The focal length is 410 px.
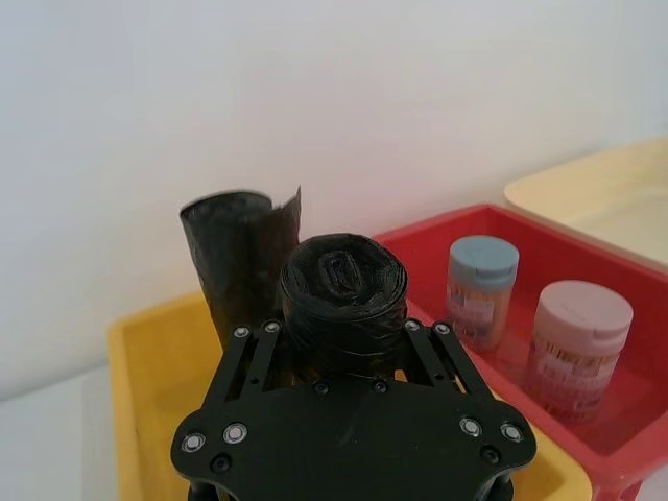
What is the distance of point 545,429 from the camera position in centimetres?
19.3

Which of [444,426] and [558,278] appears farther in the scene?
[558,278]

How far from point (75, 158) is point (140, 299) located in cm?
12.6

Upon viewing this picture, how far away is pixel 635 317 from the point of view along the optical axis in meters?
0.30

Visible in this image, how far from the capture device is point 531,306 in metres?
0.38

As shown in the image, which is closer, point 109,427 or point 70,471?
point 70,471

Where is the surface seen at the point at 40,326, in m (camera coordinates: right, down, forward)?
(-0.236, 0.057, 0.326)

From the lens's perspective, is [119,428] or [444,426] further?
[119,428]

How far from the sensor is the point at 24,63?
10.26 inches

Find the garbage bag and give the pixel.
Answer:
(342, 287)

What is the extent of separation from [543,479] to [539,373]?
10.1 centimetres

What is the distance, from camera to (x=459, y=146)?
46.5 cm

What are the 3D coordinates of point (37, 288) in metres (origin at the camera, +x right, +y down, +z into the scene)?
(-0.230, 0.026, 0.314)

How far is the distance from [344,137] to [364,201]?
0.236ft

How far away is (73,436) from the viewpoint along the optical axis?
0.964 ft

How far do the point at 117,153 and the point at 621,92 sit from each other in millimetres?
642

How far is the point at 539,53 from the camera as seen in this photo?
47.1 cm

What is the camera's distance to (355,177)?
41.4 cm
